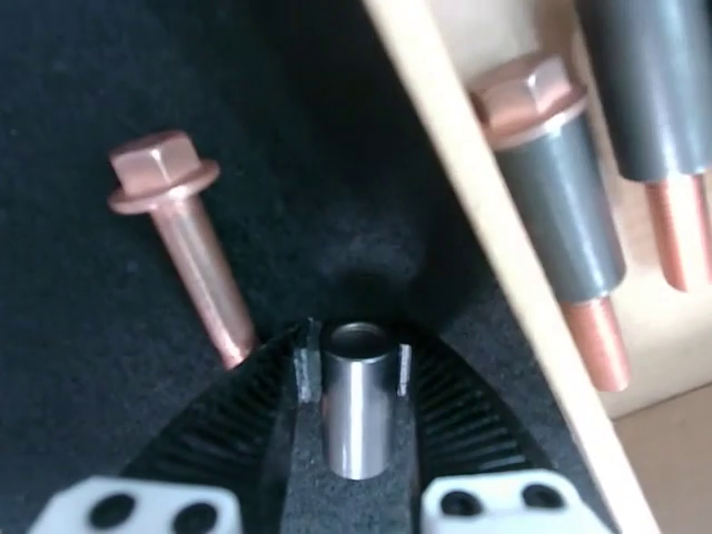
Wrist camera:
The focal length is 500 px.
3D dist point 436,477 to point 411,190	53 mm
foreground pick, point 411,190 vs point 436,477	point 436,477
far object point 189,442 vs point 432,285	point 432,285
point 668,463 range from camera	116 mm
real distance point 270,302 to point 432,285	37 mm
depth reading for point 228,464	84 mm
distance from camera to point 270,302	115 mm
